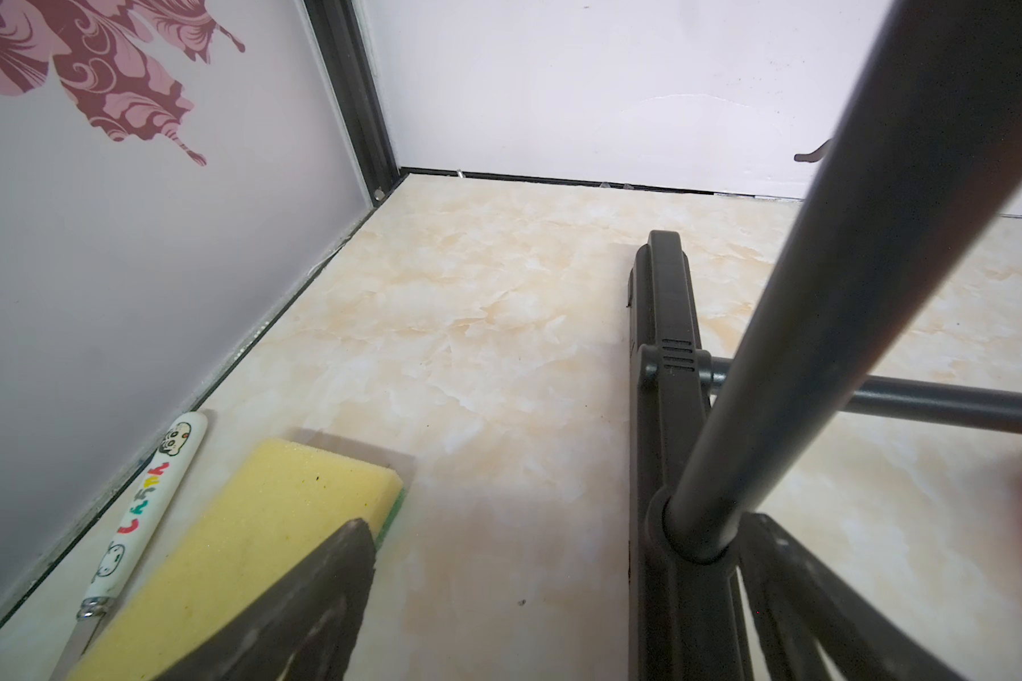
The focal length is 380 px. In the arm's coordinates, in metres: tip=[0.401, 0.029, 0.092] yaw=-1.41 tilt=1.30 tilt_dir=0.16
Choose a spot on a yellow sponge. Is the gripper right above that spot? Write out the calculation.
Yellow sponge: at (297, 488)
Going straight down, the gripper lands at: (549, 622)
Error right in the picture: about -0.107 m
Error up in the picture: about 0.041 m
Picture right, in the arm's axes = (cos(yaw), sin(yaw)) = (cos(-1.41), sin(-1.41)) = (0.160, -0.987)
Picture up, in the arm's axes = (-sin(yaw), cos(yaw)) = (0.987, 0.160)
Move = error right * picture right + error up * picture up = -0.107 * (0.160, -0.987) + 0.041 * (0.987, 0.160) = (0.023, 0.112) m
Target = tip + move = (0.401, 0.029) + (0.023, 0.112) = (0.424, 0.141) m
Distance to move = sqrt(0.023^2 + 0.112^2) = 0.114 m
Lined up (within 0.02 m)? 0.114 >= 0.02, so no
